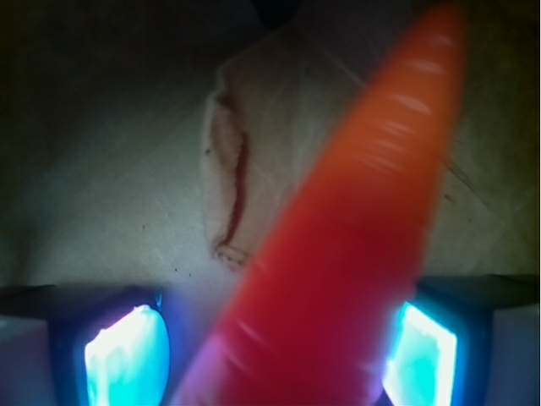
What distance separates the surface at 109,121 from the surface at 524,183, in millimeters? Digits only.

102

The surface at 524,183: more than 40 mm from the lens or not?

yep

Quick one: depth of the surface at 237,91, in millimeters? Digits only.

64

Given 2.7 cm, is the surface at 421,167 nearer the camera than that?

nope

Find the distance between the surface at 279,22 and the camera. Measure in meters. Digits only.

0.065

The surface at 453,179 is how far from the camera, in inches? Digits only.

2.6

